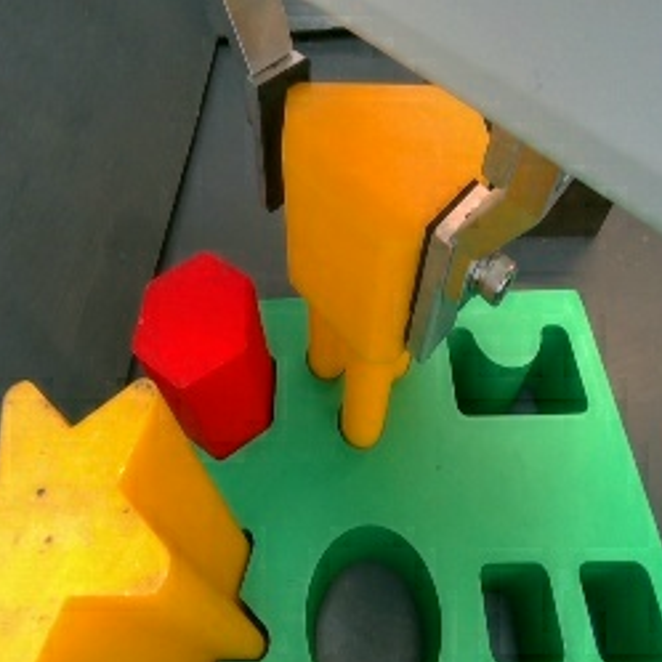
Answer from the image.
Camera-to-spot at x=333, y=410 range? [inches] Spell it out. Eight inches.
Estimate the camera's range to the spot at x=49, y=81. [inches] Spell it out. Eleven inches.
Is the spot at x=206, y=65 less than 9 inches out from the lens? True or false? False.
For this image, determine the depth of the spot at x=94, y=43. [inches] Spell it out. Twelve inches.
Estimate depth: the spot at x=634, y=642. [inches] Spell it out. Seven inches.
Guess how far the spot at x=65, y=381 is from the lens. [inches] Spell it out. Nine inches.
